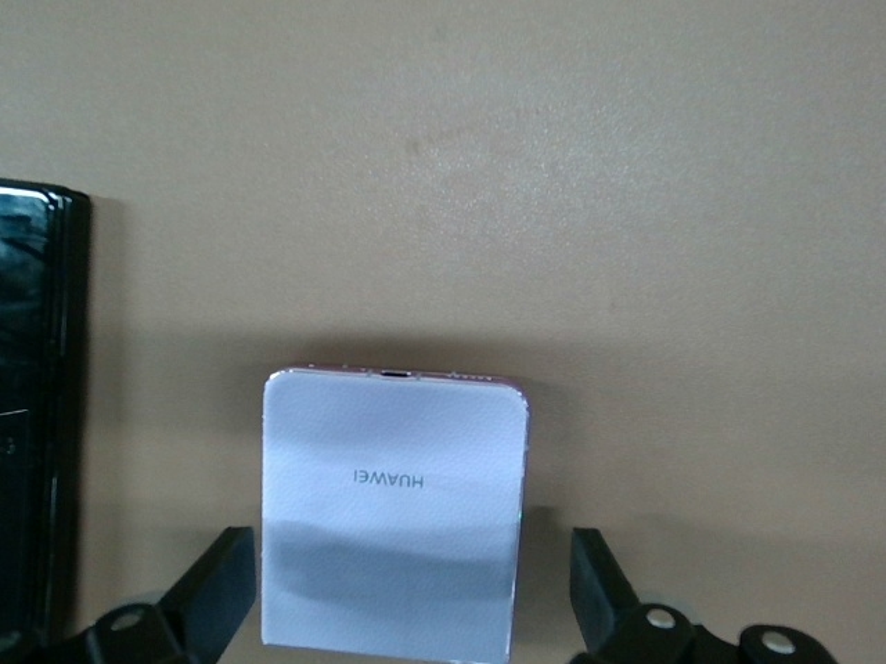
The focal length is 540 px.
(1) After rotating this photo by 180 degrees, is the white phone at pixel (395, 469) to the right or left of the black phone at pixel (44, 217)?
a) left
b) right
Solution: a)
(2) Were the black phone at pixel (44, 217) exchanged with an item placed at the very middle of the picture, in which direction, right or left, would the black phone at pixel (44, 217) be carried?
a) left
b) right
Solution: b)
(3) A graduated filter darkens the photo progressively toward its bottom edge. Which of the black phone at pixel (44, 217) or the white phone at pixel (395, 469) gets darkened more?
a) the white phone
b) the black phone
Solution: a)
